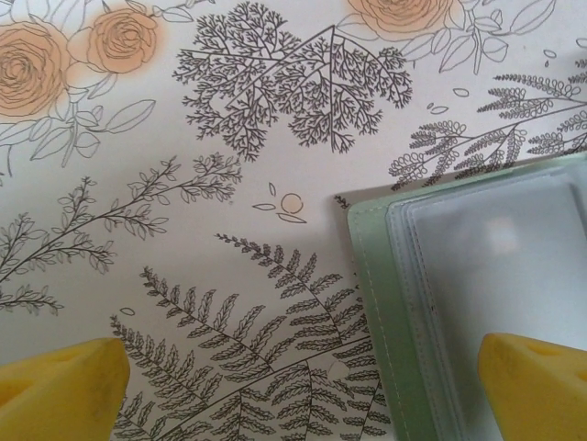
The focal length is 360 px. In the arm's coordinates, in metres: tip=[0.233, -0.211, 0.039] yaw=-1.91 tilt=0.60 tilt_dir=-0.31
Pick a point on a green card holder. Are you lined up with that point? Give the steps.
Green card holder: at (420, 403)
Where the gripper would land if it went straight down: (304, 334)
Error right in the picture ~ 0.035 m
Error up in the picture ~ -0.019 m
Picture right, in the arm's axes = (cos(yaw), sin(yaw)) = (cos(-1.91), sin(-1.91)) = (-0.333, -0.943)
Picture up, in the arm's axes = (-sin(yaw), cos(yaw)) = (0.943, -0.333)
Move = error right * picture right + error up * picture up = 0.035 * (-0.333, -0.943) + (-0.019) * (0.943, -0.333) = (-0.030, -0.027) m
Goal = tip + move = (0.233, -0.211) + (-0.030, -0.027) = (0.203, -0.238) m
Distance to move = sqrt((-0.030)**2 + (-0.027)**2) = 0.040 m
Lined up (within 0.02 m)? 0.040 >= 0.02, so no
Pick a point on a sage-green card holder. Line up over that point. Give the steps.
Sage-green card holder: at (471, 257)
Where the gripper would land if it went straight down: (304, 334)
Error right in the picture ~ 0.053 m
Error up in the picture ~ 0.025 m
Picture right, in the arm's axes = (cos(yaw), sin(yaw)) = (cos(-1.91), sin(-1.91)) = (-0.333, -0.943)
Picture up, in the arm's axes = (-sin(yaw), cos(yaw)) = (0.943, -0.333)
Move = error right * picture right + error up * picture up = 0.053 * (-0.333, -0.943) + 0.025 * (0.943, -0.333) = (0.006, -0.058) m
Goal = tip + move = (0.233, -0.211) + (0.006, -0.058) = (0.239, -0.269) m
Distance to move = sqrt(0.006**2 + (-0.058)**2) = 0.058 m
Lined up before moving (within 0.02 m)? 0.058 >= 0.02, so no
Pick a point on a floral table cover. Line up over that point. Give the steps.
Floral table cover: at (193, 144)
Where the gripper would land if it went straight down: (304, 334)
Error right in the picture ~ -0.039 m
Error up in the picture ~ 0.067 m
Picture right, in the arm's axes = (cos(yaw), sin(yaw)) = (cos(-1.91), sin(-1.91)) = (-0.333, -0.943)
Picture up, in the arm's axes = (-sin(yaw), cos(yaw)) = (0.943, -0.333)
Move = error right * picture right + error up * picture up = -0.039 * (-0.333, -0.943) + 0.067 * (0.943, -0.333) = (0.076, 0.014) m
Goal = tip + move = (0.233, -0.211) + (0.076, 0.014) = (0.309, -0.197) m
Distance to move = sqrt(0.076**2 + 0.014**2) = 0.077 m
Lined up before moving (within 0.02 m)? 0.077 >= 0.02, so no
